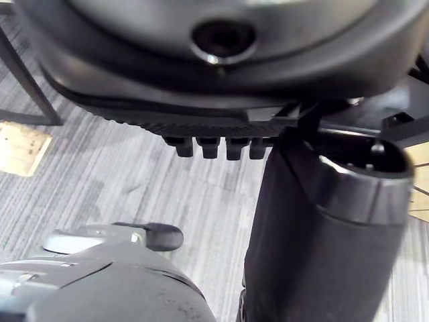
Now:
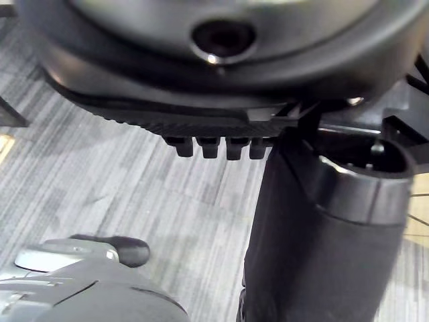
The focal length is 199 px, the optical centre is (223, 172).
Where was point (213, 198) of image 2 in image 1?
[234, 185]
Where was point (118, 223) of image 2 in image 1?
[152, 211]
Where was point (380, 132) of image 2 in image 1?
on the gripper
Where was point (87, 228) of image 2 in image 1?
[125, 216]
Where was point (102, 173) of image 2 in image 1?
[134, 165]
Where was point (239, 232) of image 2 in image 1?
hidden
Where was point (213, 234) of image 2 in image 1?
[237, 218]
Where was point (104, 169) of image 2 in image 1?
[135, 162]
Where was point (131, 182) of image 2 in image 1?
[161, 172]
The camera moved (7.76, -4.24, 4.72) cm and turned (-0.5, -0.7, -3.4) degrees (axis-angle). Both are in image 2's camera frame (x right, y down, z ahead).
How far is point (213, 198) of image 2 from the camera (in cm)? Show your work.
Match in image 1: (234, 185)
Lens distortion: small
Without the rotation = (234, 185) rotated by (0.5, 0.7, 3.4) degrees = (236, 184)
Parallax in x = 236 - 213 = 23 px
Pixels from centre = 236 - 223 = 13 px
Depth = (focal length * move right - pixels from centre * move ahead) / parallax = (199 * 7.76 - 13 * 4.72) / 23 = (1544.24 - 61.36) / 23 = 1482.88 / 23 = 64.5 cm
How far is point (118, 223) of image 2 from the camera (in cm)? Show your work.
Match in image 1: (152, 211)
Lens distortion: small
Without the rotation = (152, 211) rotated by (0.5, 0.7, 3.4) degrees = (153, 205)
Parallax in x = 153 - 118 = 35 px
Pixels from centre = 153 - 223 = -70 px
Depth = (focal length * move right - pixels from centre * move ahead) / parallax = (199 * 7.76 - (-70) * 4.72) / 35 = (1544.24 - (-330.4)) / 35 = 1874.64 / 35 = 53.6 cm
